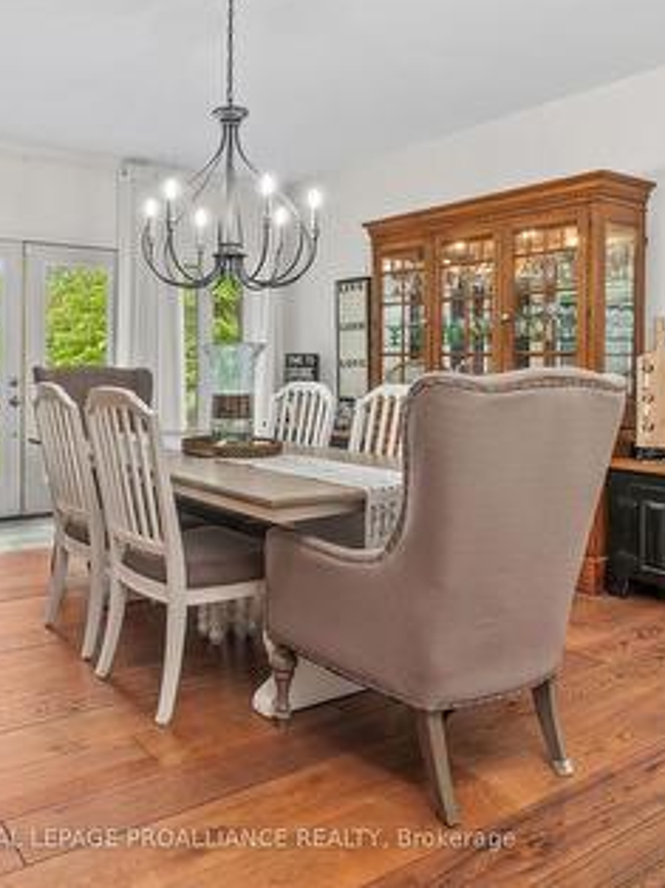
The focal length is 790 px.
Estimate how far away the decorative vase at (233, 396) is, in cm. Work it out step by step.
Endpoints: (238, 342), (227, 438)
True size ≈ 38.6 cm
Size in the image = √((238 - 227)² + (438 - 342)²) = 97 px
Depth = focal length · true size / size in the image = 790 · 38.6 / 97 = 314.4 cm
